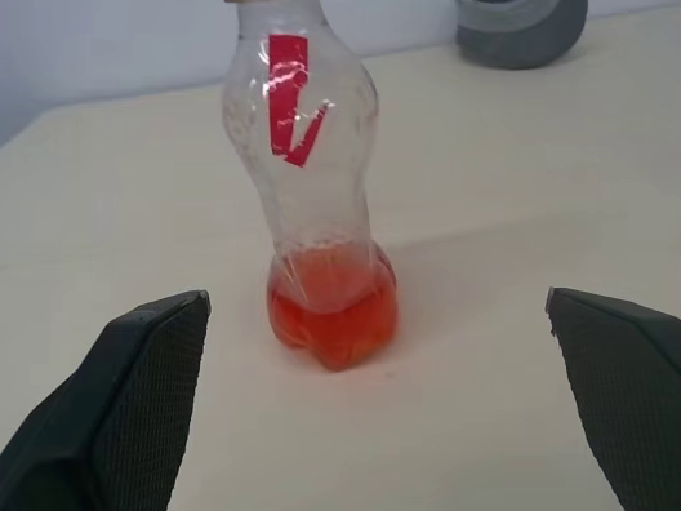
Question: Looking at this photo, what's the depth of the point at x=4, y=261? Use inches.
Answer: That's 13.3in.

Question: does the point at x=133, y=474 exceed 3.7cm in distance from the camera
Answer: yes

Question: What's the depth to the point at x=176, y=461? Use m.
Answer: Somewhere near 0.082m.

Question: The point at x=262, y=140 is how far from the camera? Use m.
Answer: About 0.170m from the camera.

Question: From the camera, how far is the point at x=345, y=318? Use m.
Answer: Its depth is about 0.210m.

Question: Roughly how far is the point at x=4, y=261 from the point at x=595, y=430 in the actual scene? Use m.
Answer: Best guess: 0.371m.

